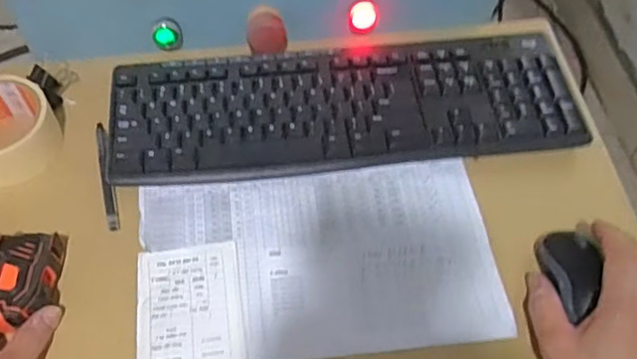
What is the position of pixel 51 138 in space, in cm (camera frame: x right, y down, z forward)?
(-24.3, -3.7, 53.3)

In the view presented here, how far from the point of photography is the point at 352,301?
488 millimetres

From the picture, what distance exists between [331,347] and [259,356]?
56 millimetres

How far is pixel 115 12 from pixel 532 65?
0.413m

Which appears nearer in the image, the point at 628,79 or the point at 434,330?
the point at 434,330

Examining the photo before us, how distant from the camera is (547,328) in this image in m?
0.452

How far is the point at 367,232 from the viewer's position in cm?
52.0

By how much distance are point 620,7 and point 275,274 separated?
1716 millimetres

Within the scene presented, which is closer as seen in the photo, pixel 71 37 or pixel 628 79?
pixel 71 37

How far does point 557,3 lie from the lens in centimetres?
214.5

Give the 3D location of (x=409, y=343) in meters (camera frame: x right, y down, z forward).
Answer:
(0.071, 0.128, 0.472)

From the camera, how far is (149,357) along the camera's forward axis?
44.5 cm

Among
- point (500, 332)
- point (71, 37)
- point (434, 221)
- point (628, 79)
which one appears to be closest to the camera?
point (500, 332)

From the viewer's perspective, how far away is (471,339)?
1.548 feet

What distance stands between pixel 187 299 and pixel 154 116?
7.04 inches

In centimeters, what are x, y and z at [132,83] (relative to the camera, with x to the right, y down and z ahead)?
(-17.8, -9.2, 57.0)

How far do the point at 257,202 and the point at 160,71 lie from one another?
0.549 ft

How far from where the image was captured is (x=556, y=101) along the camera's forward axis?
576 mm

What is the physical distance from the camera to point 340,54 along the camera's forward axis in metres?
0.603

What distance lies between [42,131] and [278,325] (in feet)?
0.889

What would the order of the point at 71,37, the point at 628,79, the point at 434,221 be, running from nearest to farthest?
the point at 434,221
the point at 71,37
the point at 628,79

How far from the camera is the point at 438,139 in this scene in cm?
55.4
